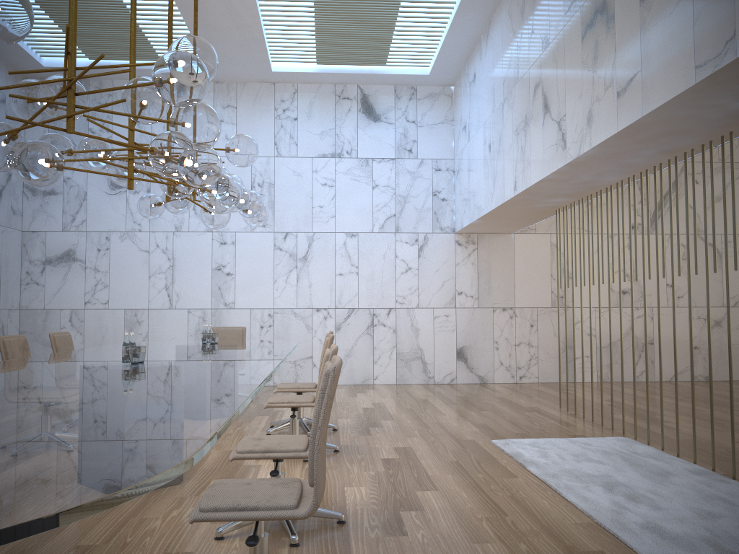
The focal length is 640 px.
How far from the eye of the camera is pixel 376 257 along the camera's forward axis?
417 inches

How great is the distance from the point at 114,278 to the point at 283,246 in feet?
9.01

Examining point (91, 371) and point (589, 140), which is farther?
point (589, 140)

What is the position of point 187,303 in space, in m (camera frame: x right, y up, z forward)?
(-2.94, -0.43, 10.34)

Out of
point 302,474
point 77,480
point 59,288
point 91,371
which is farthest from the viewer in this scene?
point 59,288

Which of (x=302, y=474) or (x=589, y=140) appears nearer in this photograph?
(x=302, y=474)

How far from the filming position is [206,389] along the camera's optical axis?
9.65ft

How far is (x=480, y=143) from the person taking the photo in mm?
8942

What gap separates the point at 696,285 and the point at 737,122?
23.6 feet

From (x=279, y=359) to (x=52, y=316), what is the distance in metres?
6.96

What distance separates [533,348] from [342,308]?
10.7ft

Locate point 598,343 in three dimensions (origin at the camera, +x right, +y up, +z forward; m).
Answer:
(3.85, -1.11, 10.75)

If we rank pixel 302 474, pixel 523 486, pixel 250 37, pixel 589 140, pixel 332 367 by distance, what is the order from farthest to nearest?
pixel 250 37
pixel 589 140
pixel 302 474
pixel 523 486
pixel 332 367

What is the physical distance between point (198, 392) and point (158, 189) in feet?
27.1

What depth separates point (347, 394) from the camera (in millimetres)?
9192

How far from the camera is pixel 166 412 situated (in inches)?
88.4

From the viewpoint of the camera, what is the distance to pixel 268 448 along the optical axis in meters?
3.43

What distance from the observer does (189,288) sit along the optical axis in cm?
1035

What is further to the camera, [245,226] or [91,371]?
[245,226]

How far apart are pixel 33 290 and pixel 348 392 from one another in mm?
5304

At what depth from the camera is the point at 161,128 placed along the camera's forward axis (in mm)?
10462

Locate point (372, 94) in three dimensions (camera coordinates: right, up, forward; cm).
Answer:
(5, 305, 1073)

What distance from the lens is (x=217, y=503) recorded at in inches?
95.8
